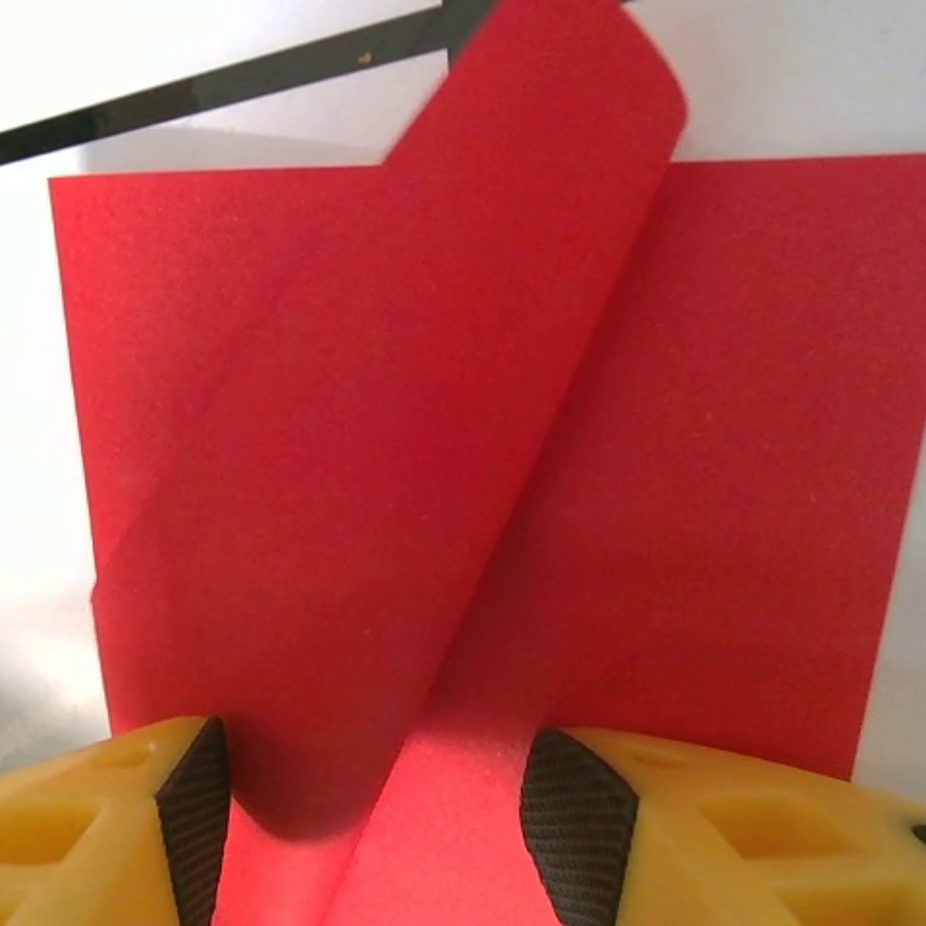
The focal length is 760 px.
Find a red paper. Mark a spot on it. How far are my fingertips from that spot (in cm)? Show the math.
Where the fingertips would meet: pixel (394, 752), depth ≈ 9.3 cm
Red paper: pixel (325, 357), depth ≈ 8.0 cm
Ahead = object depth − fingertip depth = 8.0 − 9.3 = -1.3 cm
Right of the fingertips ≈ -0.8 cm
Down from the fingertips ≈ -4.6 cm
Distance = √(ahead² + right² + down²) = √((-1.3)² + (-0.8)² + (-4.6)²) = 4.8 cm
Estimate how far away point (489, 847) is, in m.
0.091
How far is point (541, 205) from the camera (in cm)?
6.9
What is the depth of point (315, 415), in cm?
8.2
